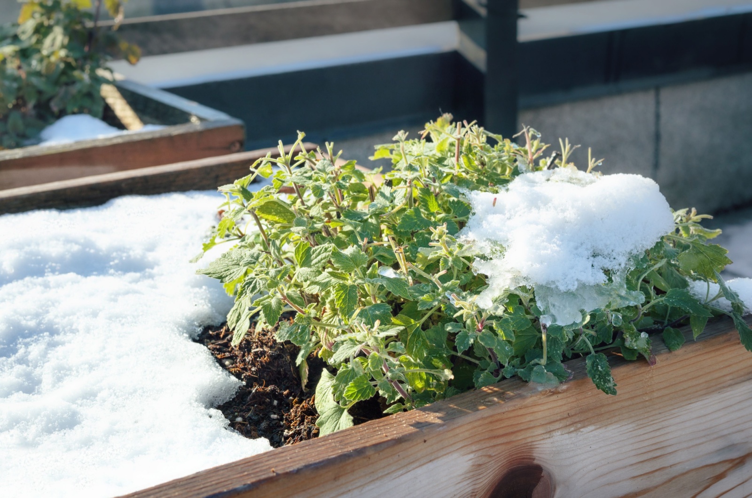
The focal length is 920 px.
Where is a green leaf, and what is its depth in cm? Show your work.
Pixel: (329, 407)
Edges: (322, 371), (335, 431)
Apparent size = √((335 - 322)² + (431 - 371)²) = 61 px
Actual size ≈ 4.8 cm
Depth = focal length × actual size / apparent size = 920 × 4.8 / 61 = 72.4 cm
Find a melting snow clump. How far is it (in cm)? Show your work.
Pixel: (566, 238)
Edges: (478, 252), (672, 222)
Apparent size = √((672 - 478)² + (252 - 222)²) = 196 px
Actual size ≈ 15.0 cm
Depth = focal length × actual size / apparent size = 920 × 15.0 / 196 = 70.4 cm
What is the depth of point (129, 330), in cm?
86.5
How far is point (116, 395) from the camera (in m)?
0.777
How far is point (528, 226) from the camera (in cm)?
70.0
